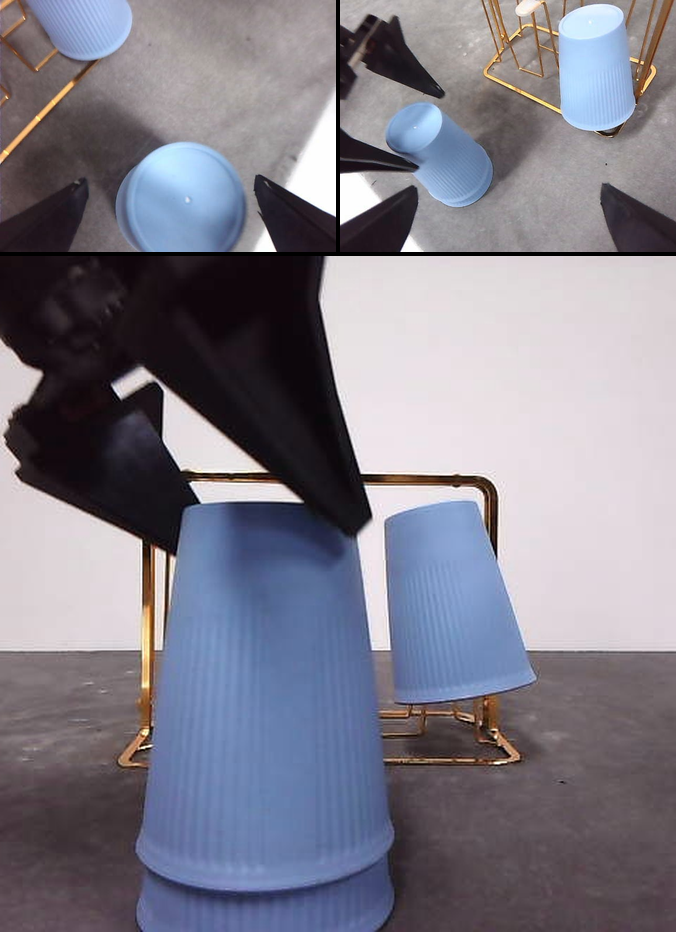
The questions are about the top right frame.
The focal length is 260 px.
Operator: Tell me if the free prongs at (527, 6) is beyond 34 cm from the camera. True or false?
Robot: false
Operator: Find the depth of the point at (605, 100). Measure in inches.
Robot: Depth: 10.4 in.
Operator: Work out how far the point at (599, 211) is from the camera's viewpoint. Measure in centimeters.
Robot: About 29.2 cm from the camera.
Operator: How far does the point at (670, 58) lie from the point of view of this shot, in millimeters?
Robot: Approximately 370 mm.
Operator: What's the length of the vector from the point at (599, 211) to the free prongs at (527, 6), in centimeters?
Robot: ~23.1 cm
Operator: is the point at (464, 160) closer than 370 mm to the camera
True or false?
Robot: true
